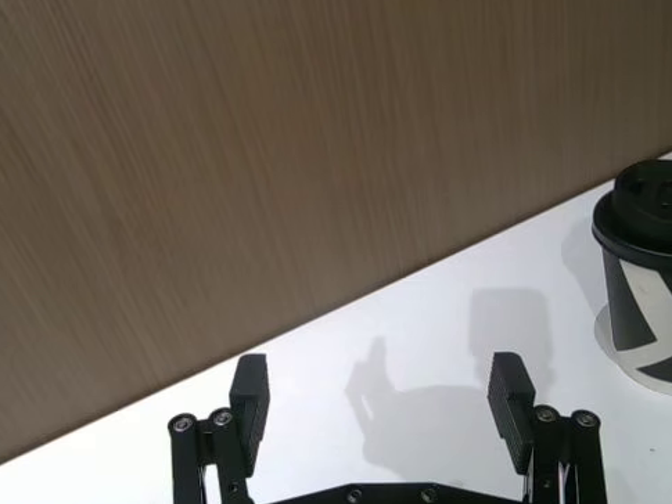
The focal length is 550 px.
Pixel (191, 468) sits 0.13 meters from the camera.
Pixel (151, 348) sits 0.38 meters from the camera.
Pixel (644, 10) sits 0.46 meters from the camera.
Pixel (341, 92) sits 0.37 meters from the camera.
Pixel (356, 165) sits 0.39 meters from the camera.
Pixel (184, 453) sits 0.13 meters from the camera.
